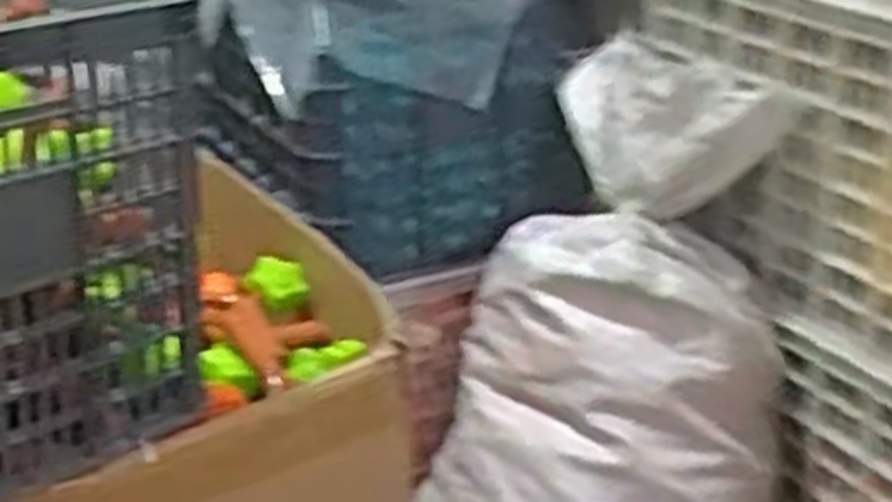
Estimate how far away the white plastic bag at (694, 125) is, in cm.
148.4
